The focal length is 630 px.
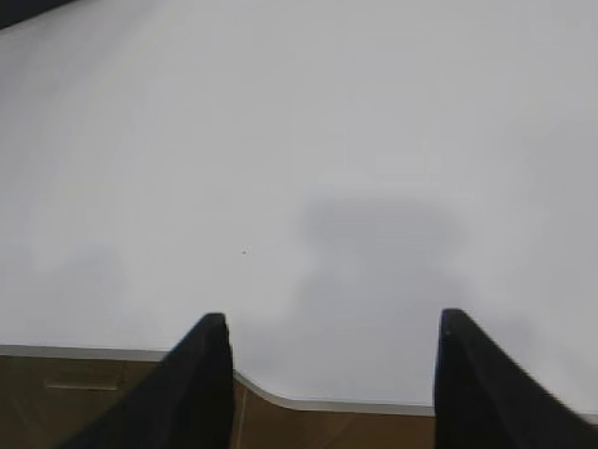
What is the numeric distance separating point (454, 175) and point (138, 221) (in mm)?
213

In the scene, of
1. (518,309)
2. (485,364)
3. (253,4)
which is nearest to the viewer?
(485,364)

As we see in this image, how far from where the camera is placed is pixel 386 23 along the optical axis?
20.32 inches

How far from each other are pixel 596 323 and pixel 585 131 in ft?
0.50

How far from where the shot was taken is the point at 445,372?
10.6 centimetres

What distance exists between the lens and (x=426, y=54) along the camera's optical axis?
0.49m

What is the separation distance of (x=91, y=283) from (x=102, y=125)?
13.0 centimetres

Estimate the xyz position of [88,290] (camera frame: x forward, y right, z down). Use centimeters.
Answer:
(39.0, -12.7, 3.9)

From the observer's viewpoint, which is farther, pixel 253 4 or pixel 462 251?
pixel 253 4

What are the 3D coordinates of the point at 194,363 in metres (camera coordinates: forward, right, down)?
(0.096, -0.016, 0.021)

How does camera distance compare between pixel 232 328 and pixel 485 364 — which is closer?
pixel 485 364

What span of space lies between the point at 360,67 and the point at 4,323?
0.993 ft

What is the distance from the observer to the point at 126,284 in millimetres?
391

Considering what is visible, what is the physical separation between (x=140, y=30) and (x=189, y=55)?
0.171 feet

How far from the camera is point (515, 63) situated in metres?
0.48

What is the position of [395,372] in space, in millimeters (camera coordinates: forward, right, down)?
(353, 54, 83)

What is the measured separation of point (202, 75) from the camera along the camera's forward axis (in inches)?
19.30

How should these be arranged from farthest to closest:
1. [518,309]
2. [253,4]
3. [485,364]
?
1. [253,4]
2. [518,309]
3. [485,364]

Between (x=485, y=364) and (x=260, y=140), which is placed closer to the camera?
(x=485, y=364)

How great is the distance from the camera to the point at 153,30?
1.709ft

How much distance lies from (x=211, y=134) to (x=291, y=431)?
2.715ft

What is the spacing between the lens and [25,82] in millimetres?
492

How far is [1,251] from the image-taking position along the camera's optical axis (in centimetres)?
40.9
